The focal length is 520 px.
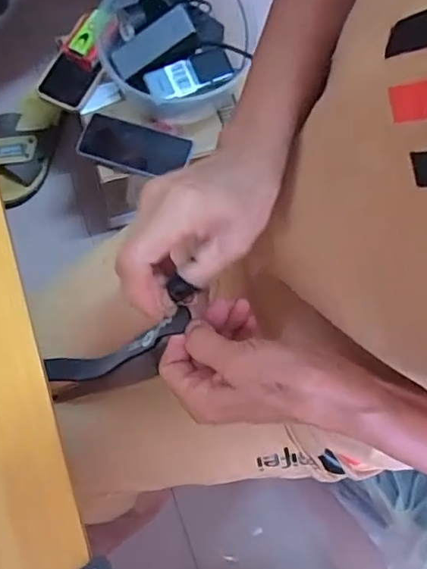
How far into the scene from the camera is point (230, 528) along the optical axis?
84.7 cm

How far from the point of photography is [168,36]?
774 mm

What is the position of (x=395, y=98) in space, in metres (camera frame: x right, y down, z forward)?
(0.077, -0.080, 0.246)

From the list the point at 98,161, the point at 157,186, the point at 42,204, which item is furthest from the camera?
the point at 42,204

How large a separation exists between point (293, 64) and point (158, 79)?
0.489 metres

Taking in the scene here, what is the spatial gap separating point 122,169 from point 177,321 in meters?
0.516

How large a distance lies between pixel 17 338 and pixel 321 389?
252 mm

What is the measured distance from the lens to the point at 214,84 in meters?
0.799

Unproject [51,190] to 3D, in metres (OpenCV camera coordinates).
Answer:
(-0.300, -0.172, 0.951)

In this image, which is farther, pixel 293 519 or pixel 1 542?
pixel 293 519

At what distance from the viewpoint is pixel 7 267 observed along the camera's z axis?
1.482 ft

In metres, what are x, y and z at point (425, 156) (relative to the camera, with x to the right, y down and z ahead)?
(0.087, -0.053, 0.238)

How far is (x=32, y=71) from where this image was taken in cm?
106.3

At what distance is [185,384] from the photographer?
31.0cm

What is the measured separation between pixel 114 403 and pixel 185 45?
561 mm

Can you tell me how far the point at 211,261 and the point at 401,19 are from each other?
14.3cm

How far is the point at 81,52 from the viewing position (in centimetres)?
80.5

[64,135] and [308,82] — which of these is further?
[64,135]

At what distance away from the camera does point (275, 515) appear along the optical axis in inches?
34.12

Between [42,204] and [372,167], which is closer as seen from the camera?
[372,167]

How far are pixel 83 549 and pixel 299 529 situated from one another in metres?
0.614

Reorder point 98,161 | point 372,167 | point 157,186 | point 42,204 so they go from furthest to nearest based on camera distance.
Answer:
point 42,204 → point 98,161 → point 157,186 → point 372,167

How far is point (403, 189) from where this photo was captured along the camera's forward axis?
0.250 meters
